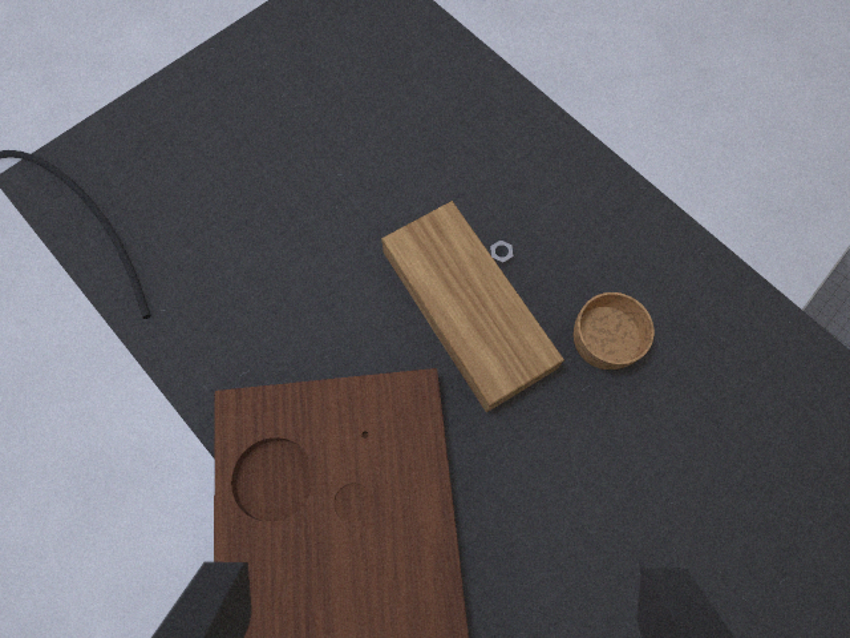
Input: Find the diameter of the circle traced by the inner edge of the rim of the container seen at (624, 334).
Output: approx. 4.9 centimetres
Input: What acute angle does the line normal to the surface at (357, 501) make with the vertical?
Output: approx. 0 degrees
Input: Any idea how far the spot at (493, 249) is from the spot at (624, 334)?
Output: approx. 11.4 centimetres
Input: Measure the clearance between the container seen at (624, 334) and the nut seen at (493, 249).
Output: approx. 6.5 centimetres
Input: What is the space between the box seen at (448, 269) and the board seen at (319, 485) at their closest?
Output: approx. 1.5 centimetres
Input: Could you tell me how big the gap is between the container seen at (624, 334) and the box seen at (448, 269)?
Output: approx. 1.8 centimetres
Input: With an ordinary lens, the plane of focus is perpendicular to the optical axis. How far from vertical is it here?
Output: approx. 70 degrees
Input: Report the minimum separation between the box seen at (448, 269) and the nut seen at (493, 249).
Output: approx. 0.6 centimetres
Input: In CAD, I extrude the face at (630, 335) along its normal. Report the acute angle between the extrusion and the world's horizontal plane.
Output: approx. 89 degrees
